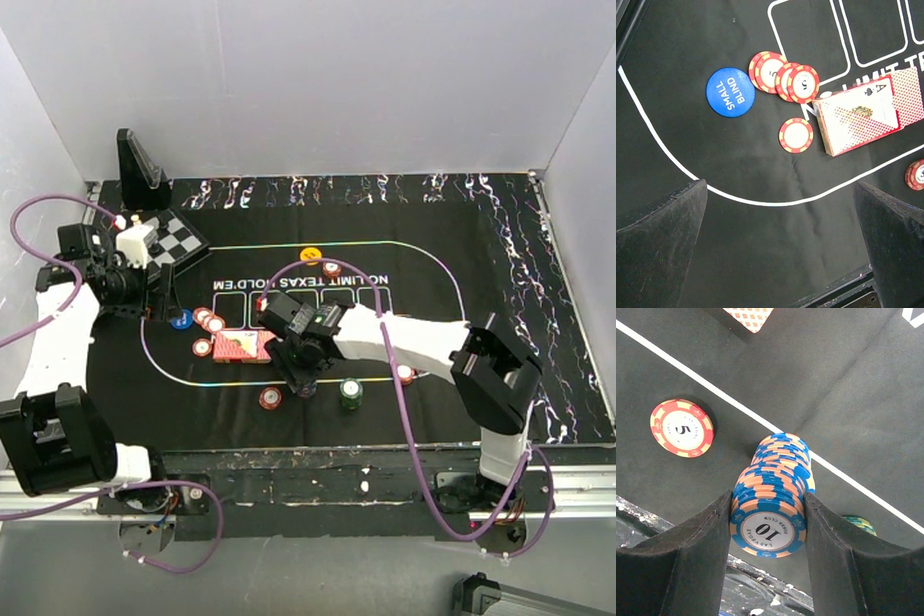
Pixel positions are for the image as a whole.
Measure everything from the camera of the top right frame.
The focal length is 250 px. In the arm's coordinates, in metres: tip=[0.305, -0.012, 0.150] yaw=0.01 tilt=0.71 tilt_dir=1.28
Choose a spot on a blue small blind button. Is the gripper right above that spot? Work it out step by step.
Blue small blind button: at (730, 92)
Going straight down, the gripper lands at: (750, 148)
Gap right in the picture: about -0.020 m
Gap up in the picture: about 0.060 m
Picture right, in the arm's axes = (cos(yaw), sin(yaw)) = (cos(0.01), sin(0.01)) = (1.000, 0.010)
Picture up, in the arm's axes = (-sin(yaw), cos(yaw)) = (-0.010, 1.000)
Move = gap right * picture right + gap up * picture up = -0.020 * (1.000, 0.010) + 0.060 * (-0.010, 1.000) = (-0.021, 0.060) m
Target = tip + move = (0.305, -0.012) + (-0.021, 0.060) = (0.284, 0.048) m
Length of the move = sqrt((-0.021)^2 + 0.060^2) = 0.064 m
Lined up (within 0.02 m)? 0.064 >= 0.02, so no
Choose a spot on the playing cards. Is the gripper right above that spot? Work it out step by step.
Playing cards: at (865, 119)
Going straight down, the gripper lands at: (750, 148)
Gap right in the picture: about 0.125 m
Gap up in the picture: about 0.034 m
Picture right, in the arm's axes = (cos(yaw), sin(yaw)) = (cos(0.01), sin(0.01)) = (1.000, 0.010)
Picture up, in the arm's axes = (-sin(yaw), cos(yaw)) = (-0.010, 1.000)
Move = gap right * picture right + gap up * picture up = 0.125 * (1.000, 0.010) + 0.034 * (-0.010, 1.000) = (0.125, 0.035) m
Target = tip + move = (0.305, -0.012) + (0.125, 0.035) = (0.430, 0.023) m
Length of the move = sqrt(0.125^2 + 0.035^2) = 0.130 m
Lined up (within 0.02 m)? 0.130 >= 0.02, so no
